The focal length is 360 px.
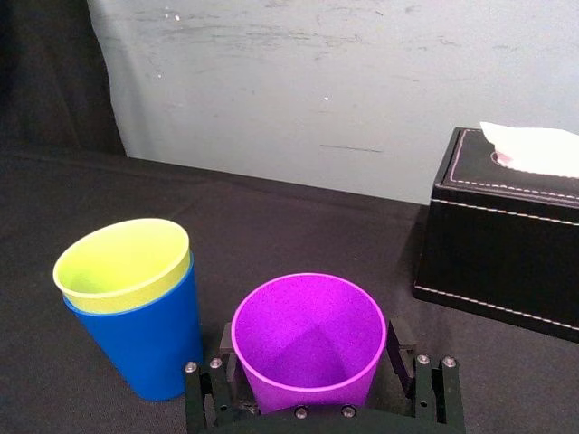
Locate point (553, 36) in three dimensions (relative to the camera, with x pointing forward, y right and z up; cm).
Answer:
(46.3, 34.1, 24.4)

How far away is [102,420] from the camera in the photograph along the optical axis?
19.9 centimetres

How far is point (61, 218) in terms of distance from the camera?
40.3 centimetres

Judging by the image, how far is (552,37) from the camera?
0.464 meters

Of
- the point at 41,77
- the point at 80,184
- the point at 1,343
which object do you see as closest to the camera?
the point at 1,343

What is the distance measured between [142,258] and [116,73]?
812 mm

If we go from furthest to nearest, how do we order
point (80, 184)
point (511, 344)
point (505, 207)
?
point (80, 184)
point (511, 344)
point (505, 207)

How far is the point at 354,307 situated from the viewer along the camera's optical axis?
0.170 m

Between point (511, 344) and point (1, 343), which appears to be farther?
point (1, 343)

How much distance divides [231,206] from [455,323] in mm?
259

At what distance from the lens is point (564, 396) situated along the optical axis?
201 mm

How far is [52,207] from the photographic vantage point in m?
0.426

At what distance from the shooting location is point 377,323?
0.160 meters

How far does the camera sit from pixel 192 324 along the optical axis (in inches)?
7.70

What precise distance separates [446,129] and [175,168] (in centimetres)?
43.2

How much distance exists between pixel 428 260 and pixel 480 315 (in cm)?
5.5

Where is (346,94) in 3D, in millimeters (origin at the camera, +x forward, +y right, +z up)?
(625, 95, 226)

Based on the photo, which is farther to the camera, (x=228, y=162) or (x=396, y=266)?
(x=228, y=162)

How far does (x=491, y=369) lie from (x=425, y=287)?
6.7 centimetres

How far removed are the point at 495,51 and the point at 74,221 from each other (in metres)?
0.591

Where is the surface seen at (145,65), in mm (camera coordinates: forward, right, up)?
(796, -333, 354)

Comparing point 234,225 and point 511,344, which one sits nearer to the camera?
point 511,344

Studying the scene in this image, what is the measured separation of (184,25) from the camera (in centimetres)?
70.3
